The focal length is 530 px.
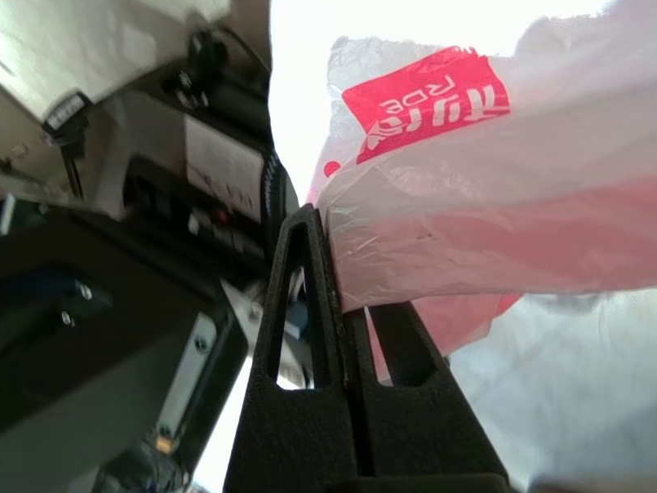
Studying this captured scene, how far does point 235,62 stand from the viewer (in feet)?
1.68

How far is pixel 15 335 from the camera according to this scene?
392 mm

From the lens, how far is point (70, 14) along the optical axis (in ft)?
2.70

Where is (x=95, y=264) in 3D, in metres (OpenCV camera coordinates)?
(-0.180, 0.013, 0.393)

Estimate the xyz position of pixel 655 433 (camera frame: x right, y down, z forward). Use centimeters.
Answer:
(45.7, 26.3, 77.9)

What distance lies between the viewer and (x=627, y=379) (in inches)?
29.30

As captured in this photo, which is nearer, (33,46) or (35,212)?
(35,212)

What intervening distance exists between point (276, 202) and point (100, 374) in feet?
0.75

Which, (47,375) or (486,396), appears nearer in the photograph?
(47,375)

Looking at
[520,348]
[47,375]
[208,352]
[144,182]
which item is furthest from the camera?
[520,348]

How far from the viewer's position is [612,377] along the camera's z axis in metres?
0.76

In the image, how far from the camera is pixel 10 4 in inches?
34.66

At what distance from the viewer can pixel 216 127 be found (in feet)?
1.54

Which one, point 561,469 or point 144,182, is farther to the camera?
point 561,469

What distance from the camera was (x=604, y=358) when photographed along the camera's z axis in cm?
74.4

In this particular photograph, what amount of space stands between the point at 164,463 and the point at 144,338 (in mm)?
163

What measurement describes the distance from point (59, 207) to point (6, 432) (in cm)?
24.6

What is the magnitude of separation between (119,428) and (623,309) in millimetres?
605

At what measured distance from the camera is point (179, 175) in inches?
21.60

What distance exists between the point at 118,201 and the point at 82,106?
0.16 meters

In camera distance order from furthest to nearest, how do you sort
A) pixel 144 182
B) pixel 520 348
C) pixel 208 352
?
pixel 520 348 > pixel 144 182 > pixel 208 352

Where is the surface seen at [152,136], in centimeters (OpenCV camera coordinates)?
(-17.9, -11.1, 52.2)

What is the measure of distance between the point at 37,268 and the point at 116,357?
0.10m
